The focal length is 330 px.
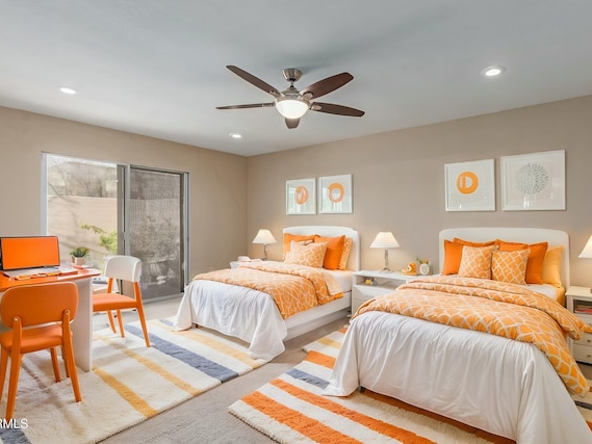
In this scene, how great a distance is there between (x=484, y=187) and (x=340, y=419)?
3.12 metres

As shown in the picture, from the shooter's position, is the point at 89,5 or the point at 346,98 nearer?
the point at 89,5

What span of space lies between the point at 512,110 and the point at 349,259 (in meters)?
2.69

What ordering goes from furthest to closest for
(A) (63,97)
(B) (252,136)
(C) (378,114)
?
(B) (252,136) → (C) (378,114) → (A) (63,97)

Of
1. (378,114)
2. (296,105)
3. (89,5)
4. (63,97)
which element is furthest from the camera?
(378,114)

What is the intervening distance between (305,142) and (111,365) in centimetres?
392

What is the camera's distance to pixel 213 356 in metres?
3.10

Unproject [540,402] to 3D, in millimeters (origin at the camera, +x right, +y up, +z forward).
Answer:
(1261, -936, 1770)

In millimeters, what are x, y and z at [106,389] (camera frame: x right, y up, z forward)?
(-1429, -1263, 2481)

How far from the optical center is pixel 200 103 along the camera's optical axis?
349 cm

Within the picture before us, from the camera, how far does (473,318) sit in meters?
2.15

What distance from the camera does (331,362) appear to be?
301cm

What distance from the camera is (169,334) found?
364 cm

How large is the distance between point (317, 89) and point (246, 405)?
2317mm

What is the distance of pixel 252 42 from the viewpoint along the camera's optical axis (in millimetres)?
2314

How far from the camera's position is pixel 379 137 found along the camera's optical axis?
4773 millimetres

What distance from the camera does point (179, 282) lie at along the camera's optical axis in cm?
548

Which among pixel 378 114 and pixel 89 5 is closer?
pixel 89 5

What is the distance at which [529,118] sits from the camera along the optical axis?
372 cm

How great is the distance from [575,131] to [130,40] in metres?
4.17

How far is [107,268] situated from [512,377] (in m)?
3.69

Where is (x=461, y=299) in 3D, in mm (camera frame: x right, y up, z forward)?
(1251, -592, 2578)

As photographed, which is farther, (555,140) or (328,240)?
(328,240)
